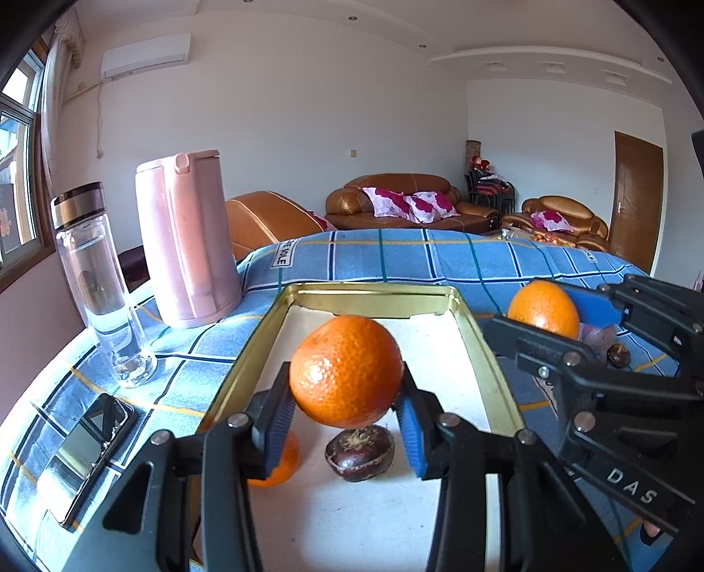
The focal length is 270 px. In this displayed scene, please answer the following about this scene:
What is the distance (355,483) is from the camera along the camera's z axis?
145mm

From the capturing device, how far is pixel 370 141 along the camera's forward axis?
269.0 cm

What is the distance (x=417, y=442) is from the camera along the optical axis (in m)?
0.072

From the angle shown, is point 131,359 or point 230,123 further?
point 230,123

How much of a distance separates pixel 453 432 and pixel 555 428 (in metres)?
0.183

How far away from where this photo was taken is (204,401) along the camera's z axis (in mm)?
211

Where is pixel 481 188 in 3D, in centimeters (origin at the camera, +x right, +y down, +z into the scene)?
(201.5, -166.7, 334.6)

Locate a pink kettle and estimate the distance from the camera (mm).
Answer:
[186,240], 236 mm

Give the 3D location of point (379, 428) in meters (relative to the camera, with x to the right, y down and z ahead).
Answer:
(0.023, 0.082, 0.158)

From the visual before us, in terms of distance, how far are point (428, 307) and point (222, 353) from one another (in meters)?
0.241

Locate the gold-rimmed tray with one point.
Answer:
[378, 294]

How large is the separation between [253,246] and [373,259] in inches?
41.30

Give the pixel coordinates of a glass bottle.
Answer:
(99, 286)

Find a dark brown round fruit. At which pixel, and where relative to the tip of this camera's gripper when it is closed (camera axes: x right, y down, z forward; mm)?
(359, 452), offset (9, 52, 7)

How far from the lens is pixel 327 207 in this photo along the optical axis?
2.641 meters

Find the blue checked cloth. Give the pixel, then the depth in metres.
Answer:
(395,255), 0.414 metres

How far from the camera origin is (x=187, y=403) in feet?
0.677

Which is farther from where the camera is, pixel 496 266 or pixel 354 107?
pixel 354 107

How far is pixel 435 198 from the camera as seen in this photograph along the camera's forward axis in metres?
2.785

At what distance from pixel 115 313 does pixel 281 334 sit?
187 millimetres

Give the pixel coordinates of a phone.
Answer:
[86, 458]

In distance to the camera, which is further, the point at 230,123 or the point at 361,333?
the point at 230,123

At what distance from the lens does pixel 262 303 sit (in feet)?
1.210
